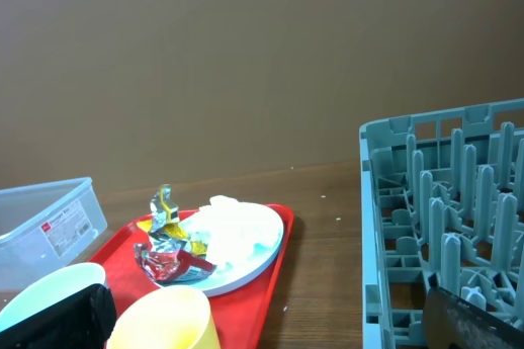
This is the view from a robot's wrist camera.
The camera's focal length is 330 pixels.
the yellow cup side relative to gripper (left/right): left
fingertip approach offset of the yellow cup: 12.0 centimeters
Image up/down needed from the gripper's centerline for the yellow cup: down
